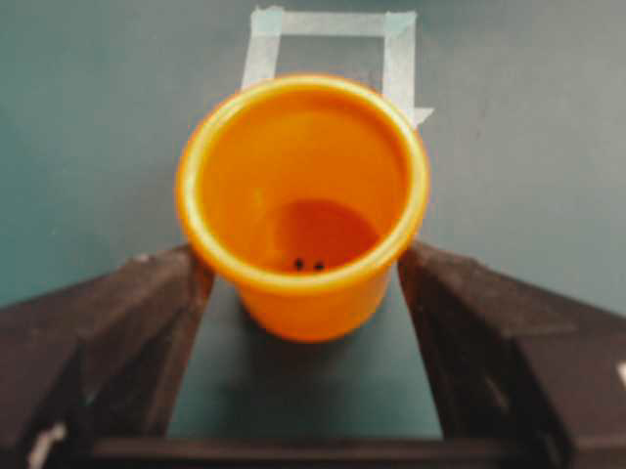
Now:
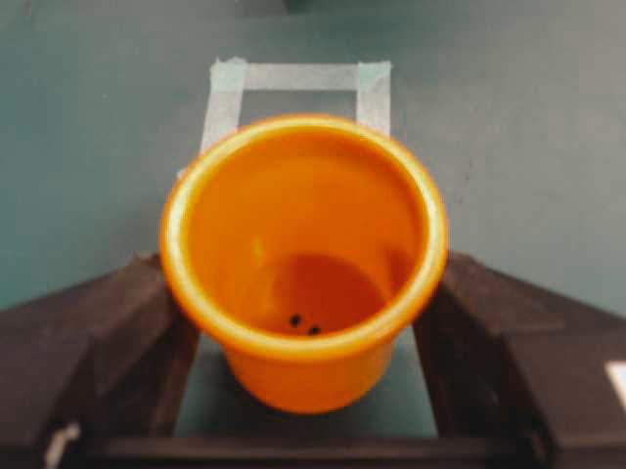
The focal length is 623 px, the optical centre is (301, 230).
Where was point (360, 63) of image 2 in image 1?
[388, 12]
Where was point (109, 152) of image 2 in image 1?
[159, 88]
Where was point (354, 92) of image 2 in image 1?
[382, 38]
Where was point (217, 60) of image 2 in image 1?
[257, 7]
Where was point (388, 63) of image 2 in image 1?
[414, 13]
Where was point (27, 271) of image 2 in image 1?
[89, 187]
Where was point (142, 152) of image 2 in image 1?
[189, 88]
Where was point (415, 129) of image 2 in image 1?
[436, 72]
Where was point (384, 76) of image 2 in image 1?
[410, 24]
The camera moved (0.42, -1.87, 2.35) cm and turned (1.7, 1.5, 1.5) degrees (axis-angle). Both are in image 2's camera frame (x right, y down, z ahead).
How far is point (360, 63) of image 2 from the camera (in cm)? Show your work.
In image 1: (388, 12)
Lens distortion: small
With the camera's turn undone = (388, 12) rotated by (-1.7, -1.5, -1.5) degrees = (365, 31)
Shift in y = 31 − 63 = -32 px
Pixels from centre = 31 − 230 = -199 px
Depth = (focal length × move down − pixels from centre × move ahead) ÷ shift = (623 × (-1.87) − (-199) × 2.35) ÷ (-32) = (-1165.01 − (-467.65)) ÷ (-32) = -697.36 ÷ (-32) = 21.8 cm
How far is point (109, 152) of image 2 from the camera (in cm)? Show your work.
In image 1: (159, 88)
Lens distortion: small
With the camera's turn undone = (159, 88) rotated by (-1.7, -1.5, -1.5) degrees = (139, 110)
Shift in y = 110 − 152 = -42 px
Pixels from centre = 110 − 230 = -120 px
Depth = (focal length × move down − pixels from centre × move ahead) ÷ shift = (623 × (-1.87) − (-120) × 2.35) ÷ (-42) = (-1165.01 − (-282)) ÷ (-42) = -883.01 ÷ (-42) = 21.0 cm
